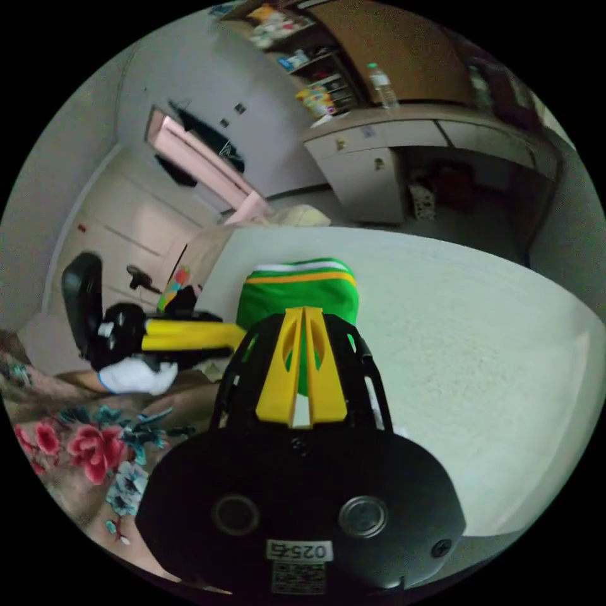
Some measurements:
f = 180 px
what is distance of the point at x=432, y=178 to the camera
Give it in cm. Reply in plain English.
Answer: The point at x=432, y=178 has a depth from the camera of 81.0 cm.
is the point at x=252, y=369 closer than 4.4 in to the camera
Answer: Yes
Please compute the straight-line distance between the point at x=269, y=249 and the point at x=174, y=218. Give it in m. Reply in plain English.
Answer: From the point at x=269, y=249 to the point at x=174, y=218 it is 3.213 m.
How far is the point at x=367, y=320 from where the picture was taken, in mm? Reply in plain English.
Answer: The range from the camera to the point at x=367, y=320 is 246 mm.
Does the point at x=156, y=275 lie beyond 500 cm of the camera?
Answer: No
